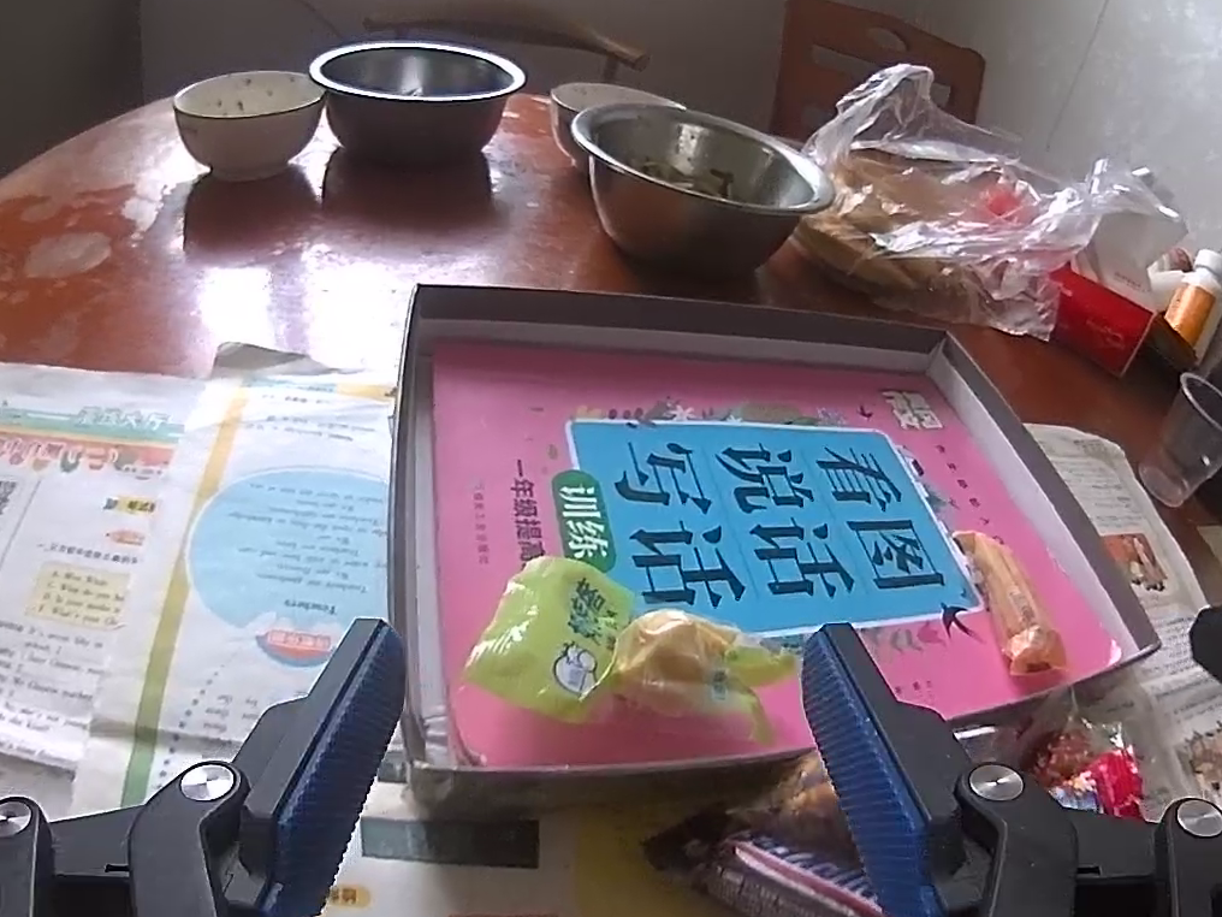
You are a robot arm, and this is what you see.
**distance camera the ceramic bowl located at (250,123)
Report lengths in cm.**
Roughly 41.0 centimetres.

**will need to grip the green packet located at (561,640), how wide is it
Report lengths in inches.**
Roughly 1.5 inches.

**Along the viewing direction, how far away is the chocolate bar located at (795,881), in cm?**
Roughly 16.4 centimetres.

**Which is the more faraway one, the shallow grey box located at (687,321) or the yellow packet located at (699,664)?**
The shallow grey box.

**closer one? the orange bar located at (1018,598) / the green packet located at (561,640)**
The green packet.

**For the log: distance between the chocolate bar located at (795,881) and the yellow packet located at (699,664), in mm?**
Roughly 71 millimetres.

